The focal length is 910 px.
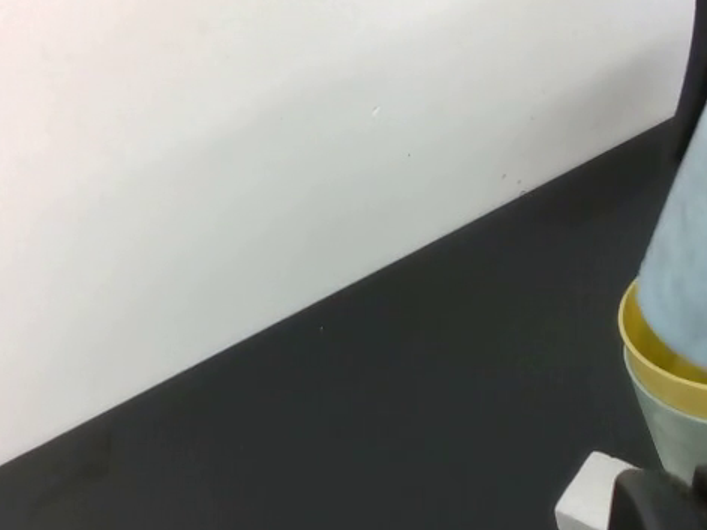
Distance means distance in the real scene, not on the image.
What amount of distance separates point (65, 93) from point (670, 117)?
0.413 meters

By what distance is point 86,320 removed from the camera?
543mm

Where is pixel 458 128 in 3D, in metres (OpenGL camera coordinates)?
(0.067, 0.087, -0.588)

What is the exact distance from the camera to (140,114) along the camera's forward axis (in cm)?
49.8

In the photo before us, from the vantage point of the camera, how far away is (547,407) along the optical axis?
0.467 meters

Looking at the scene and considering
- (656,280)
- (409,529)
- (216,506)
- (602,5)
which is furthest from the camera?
(602,5)

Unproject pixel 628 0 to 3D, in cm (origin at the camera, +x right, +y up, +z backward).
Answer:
(17.4, 16.7, -59.6)

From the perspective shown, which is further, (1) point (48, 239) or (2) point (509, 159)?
(2) point (509, 159)

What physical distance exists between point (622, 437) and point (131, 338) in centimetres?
29.5

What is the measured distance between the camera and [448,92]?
0.572 metres

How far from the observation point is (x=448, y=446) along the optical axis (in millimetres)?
467

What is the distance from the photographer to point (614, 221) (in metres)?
0.580

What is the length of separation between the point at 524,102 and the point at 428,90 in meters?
0.073

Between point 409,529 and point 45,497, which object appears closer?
point 409,529

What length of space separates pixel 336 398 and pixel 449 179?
0.171 metres

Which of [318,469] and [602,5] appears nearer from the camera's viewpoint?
[318,469]

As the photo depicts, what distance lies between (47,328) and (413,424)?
0.223m

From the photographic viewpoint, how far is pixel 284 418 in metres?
0.525

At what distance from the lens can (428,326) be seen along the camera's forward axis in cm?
55.3

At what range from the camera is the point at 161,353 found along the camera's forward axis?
575mm

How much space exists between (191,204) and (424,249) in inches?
6.67

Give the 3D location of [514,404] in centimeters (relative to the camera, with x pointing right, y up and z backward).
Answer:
(8.4, -7.3, -47.7)

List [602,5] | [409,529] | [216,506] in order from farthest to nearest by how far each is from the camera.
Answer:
1. [602,5]
2. [216,506]
3. [409,529]
